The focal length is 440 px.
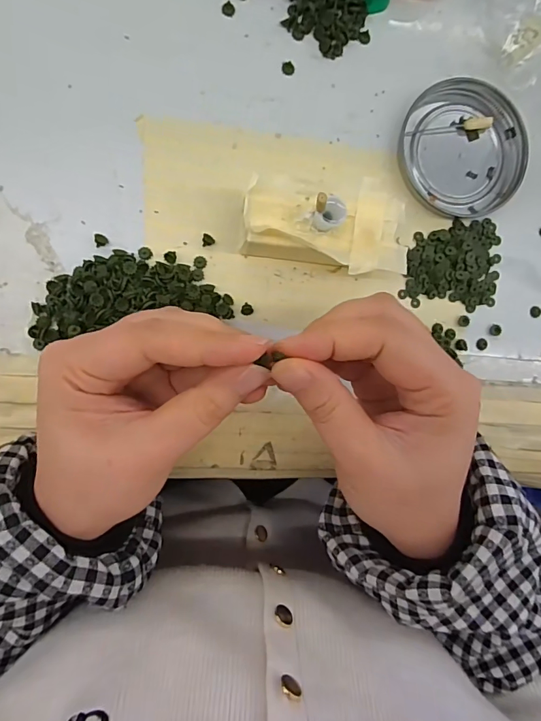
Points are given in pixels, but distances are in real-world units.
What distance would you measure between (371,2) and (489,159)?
0.114m

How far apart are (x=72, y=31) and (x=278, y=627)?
331 millimetres

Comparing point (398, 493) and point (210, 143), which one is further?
point (210, 143)

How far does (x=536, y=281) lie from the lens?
0.281 metres

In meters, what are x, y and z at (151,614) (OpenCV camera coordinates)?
(-0.059, 0.126, 0.217)

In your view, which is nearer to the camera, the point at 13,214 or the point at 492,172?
the point at 13,214

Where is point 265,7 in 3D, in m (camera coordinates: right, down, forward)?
(-0.003, -0.201, 0.249)

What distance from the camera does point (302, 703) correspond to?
0.189 metres

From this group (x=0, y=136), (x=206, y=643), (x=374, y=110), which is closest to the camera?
(x=206, y=643)

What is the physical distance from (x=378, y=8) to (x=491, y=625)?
0.345 metres

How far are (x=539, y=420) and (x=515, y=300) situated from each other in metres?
0.078

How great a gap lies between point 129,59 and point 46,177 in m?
0.080

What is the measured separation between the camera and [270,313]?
256 mm

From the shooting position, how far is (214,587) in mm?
239

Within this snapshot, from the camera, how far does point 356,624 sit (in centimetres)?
23.3

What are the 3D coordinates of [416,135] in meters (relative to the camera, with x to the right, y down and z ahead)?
(0.088, -0.136, 0.264)

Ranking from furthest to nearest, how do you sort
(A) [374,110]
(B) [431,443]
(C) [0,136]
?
1. (A) [374,110]
2. (C) [0,136]
3. (B) [431,443]

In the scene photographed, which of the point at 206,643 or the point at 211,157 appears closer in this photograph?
the point at 206,643

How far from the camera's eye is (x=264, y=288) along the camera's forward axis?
0.254m

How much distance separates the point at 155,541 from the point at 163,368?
3.73 inches

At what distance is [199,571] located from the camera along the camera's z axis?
0.251 meters

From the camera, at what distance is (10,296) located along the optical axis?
236mm

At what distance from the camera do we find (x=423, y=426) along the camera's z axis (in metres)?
0.178
